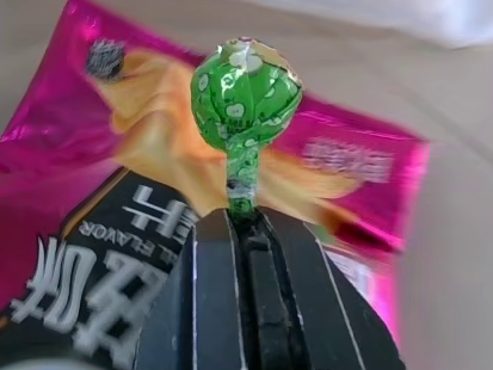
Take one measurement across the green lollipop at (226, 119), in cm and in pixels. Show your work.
True span ≈ 1.8 cm
Edge pixels: (191, 105), (274, 140)
Span in the image = √((274 - 191)² + (140 - 105)²) = 90 px
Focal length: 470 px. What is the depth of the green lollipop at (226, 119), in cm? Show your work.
Depth = focal length × true span / span in the image = 470 × 1.8 / 90 = 9.4 cm
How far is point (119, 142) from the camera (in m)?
0.126
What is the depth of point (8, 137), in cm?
12.9
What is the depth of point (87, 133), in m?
0.129
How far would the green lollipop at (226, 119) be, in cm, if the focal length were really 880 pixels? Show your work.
Depth = focal length × true span / span in the image = 880 × 1.8 / 90 = 17.6 cm
